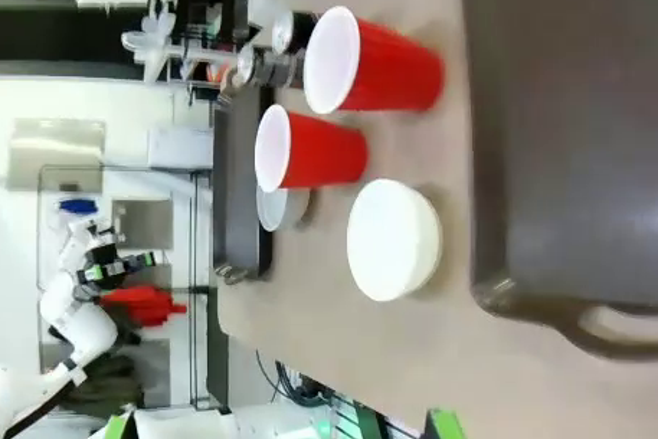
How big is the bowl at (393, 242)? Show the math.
True size ≈ 10.5 cm
Edges: (395, 180), (395, 300)
Size in the image = 300 - 180 = 120 px
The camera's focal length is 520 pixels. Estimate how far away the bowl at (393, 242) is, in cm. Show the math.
Distance from the camera = focal length · true size / size in the image = 520 · 10.5 / 120 = 45.5 cm
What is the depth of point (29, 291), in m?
3.851
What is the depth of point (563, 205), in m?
0.324
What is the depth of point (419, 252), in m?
0.427
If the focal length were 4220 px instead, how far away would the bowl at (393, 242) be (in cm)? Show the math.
Distance from the camera = focal length · true size / size in the image = 4220 · 10.5 / 120 = 369.2 cm
